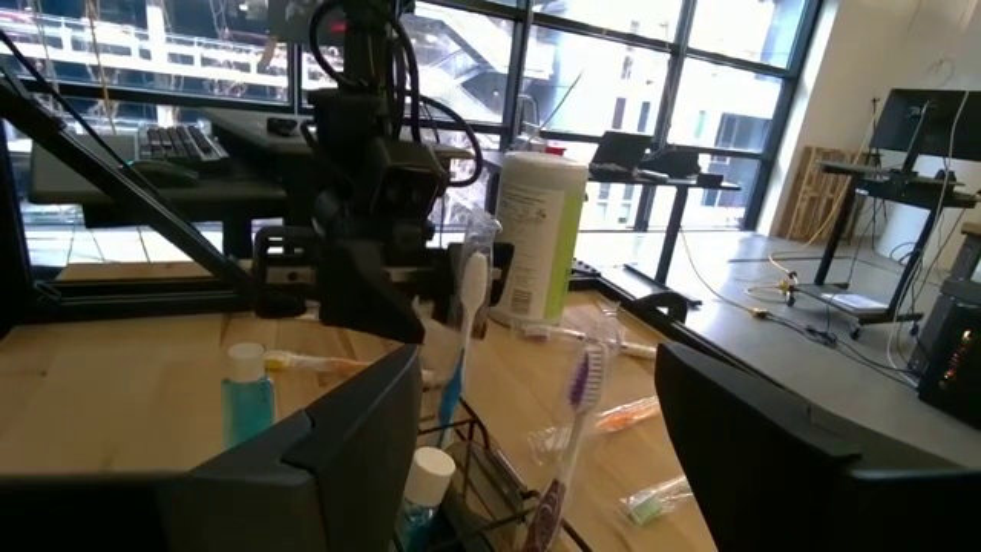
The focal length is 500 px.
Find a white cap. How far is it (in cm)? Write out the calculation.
Location: (434, 466)
Opposite edges: (420, 505), (438, 450)
Size in pixels = √((438 − 420)² + (505 − 450)²) = 58 px
Physical size ≈ 2.9 cm
Distance from the camera = focal length × physical size ÷ size in pixels = 500 × 2.9 ÷ 58 = 25.0 cm
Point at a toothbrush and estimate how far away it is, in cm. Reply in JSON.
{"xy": [475, 270], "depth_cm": 28.8}
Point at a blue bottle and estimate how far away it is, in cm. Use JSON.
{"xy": [247, 385], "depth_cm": 34.2}
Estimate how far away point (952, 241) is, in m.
2.87
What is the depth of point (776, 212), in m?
4.78
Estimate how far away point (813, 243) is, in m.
4.87
